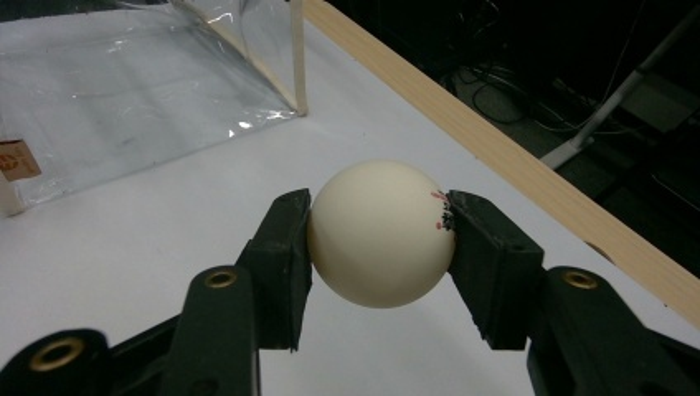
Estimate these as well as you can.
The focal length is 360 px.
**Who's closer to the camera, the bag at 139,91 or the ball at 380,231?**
the ball

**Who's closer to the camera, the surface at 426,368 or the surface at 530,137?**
the surface at 426,368

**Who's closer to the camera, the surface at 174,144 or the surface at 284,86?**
the surface at 174,144

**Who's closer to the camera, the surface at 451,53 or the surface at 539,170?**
the surface at 539,170

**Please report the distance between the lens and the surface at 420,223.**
84 millimetres

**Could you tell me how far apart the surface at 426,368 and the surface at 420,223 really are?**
182 millimetres

